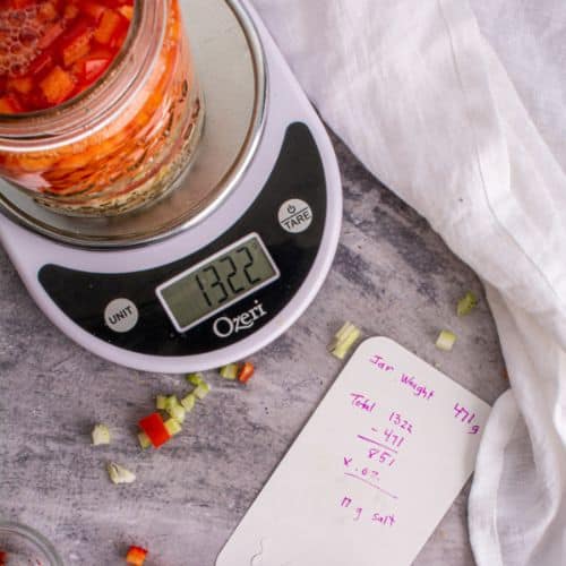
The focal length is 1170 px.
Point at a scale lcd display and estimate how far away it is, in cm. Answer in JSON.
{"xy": [217, 282], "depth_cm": 48.6}
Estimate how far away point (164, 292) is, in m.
0.49
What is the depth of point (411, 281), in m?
0.51
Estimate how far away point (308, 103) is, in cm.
48.8
